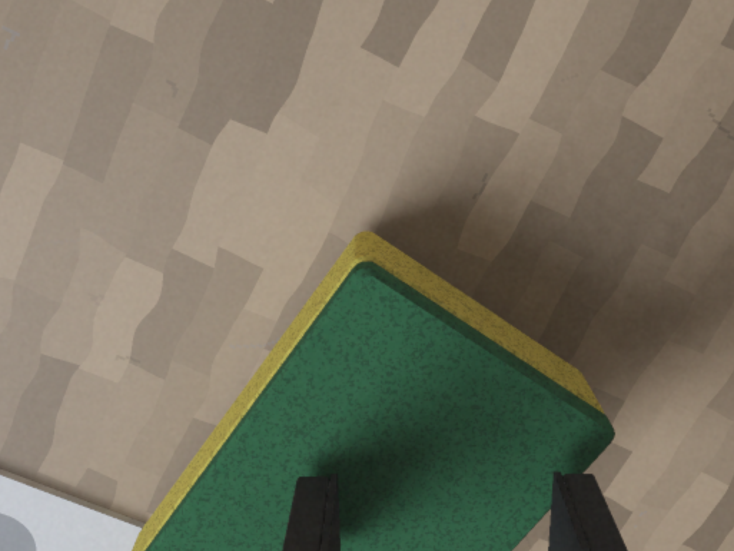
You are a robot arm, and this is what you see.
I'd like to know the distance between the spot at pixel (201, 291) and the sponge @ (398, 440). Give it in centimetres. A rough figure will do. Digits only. 6
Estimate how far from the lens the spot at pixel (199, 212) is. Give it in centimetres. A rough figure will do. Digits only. 16
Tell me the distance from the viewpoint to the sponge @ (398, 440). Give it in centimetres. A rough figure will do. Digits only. 15
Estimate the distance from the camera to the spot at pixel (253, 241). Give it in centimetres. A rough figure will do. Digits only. 16
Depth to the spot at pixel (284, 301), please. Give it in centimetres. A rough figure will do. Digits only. 17
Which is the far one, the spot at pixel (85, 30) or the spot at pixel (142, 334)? spot at pixel (142, 334)
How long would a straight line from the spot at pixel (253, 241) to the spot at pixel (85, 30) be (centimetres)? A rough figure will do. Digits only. 5
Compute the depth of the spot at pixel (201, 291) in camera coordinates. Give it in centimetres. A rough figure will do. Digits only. 17
